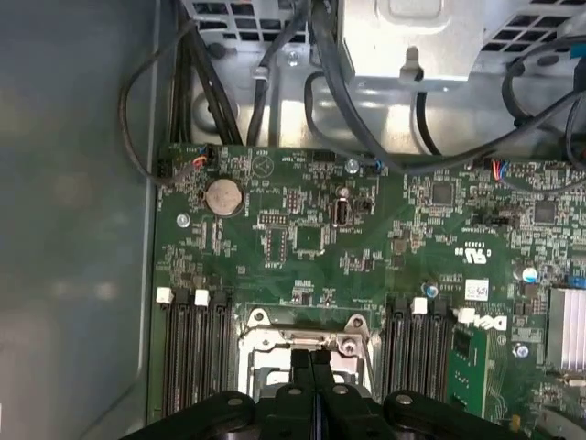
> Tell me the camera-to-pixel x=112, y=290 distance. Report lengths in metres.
0.170
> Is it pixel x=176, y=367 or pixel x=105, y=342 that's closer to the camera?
pixel x=105, y=342
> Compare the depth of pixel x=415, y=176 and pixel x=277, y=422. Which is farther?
pixel x=415, y=176
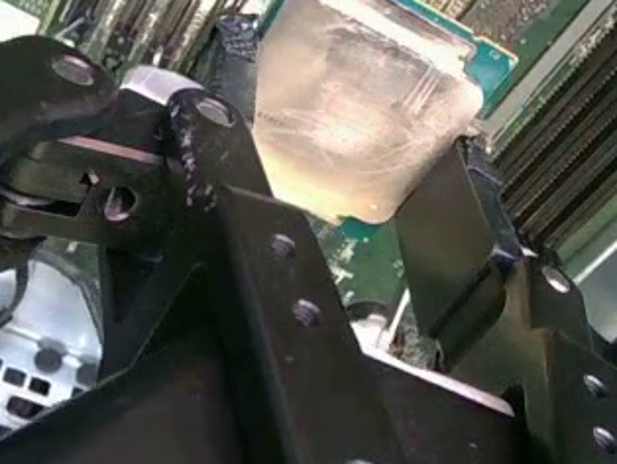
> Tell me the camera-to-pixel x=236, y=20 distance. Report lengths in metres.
0.136
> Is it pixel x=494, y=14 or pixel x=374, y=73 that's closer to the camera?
pixel x=374, y=73
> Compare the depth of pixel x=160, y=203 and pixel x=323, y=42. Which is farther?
pixel x=323, y=42
